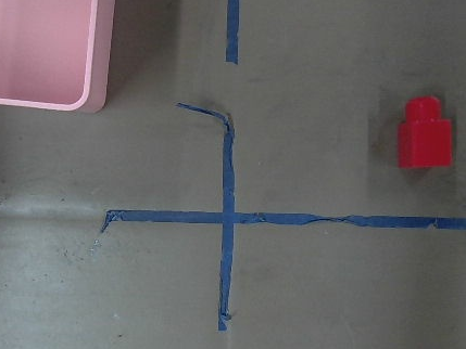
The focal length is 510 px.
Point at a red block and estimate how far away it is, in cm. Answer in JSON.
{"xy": [425, 136], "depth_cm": 40.4}
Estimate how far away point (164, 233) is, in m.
0.449
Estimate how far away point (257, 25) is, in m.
0.434
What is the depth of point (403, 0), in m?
0.428
